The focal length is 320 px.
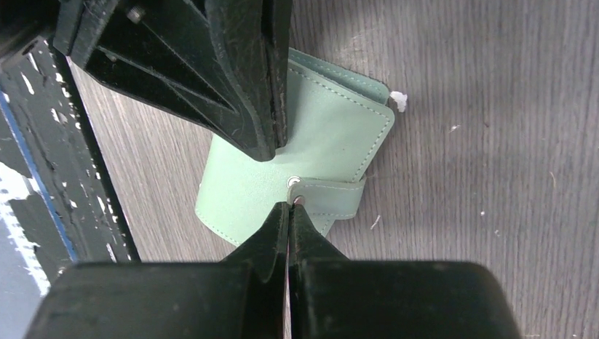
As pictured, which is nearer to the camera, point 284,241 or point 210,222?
point 284,241

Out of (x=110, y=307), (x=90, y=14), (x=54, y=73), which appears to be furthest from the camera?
(x=54, y=73)

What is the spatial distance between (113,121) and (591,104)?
0.242m

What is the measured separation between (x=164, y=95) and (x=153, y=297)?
104mm

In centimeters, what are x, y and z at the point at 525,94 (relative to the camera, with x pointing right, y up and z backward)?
(9.2, 3.0, -12.9)

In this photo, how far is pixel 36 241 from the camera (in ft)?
0.851

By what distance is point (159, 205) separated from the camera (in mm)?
209

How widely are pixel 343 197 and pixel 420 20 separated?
0.271 feet

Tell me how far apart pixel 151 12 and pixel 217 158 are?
0.288 feet

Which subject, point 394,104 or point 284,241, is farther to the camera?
point 394,104

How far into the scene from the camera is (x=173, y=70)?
0.332 ft

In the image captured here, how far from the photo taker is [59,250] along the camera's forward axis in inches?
10.04

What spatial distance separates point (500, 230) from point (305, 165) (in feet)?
0.323

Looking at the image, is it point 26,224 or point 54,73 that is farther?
point 26,224

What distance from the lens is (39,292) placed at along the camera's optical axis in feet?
0.942

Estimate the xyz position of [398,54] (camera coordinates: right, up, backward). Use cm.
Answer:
(4.3, 5.0, -13.7)

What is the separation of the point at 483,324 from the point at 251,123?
3.97 inches

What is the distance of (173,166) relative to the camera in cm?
19.4

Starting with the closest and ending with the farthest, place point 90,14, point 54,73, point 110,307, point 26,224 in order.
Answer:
point 110,307 < point 90,14 < point 54,73 < point 26,224

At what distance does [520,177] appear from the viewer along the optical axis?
0.140m

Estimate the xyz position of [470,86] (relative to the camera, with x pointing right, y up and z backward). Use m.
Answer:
(0.072, 0.035, -0.133)

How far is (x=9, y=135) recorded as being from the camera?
22.3cm

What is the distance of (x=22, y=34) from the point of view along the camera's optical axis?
0.275 ft
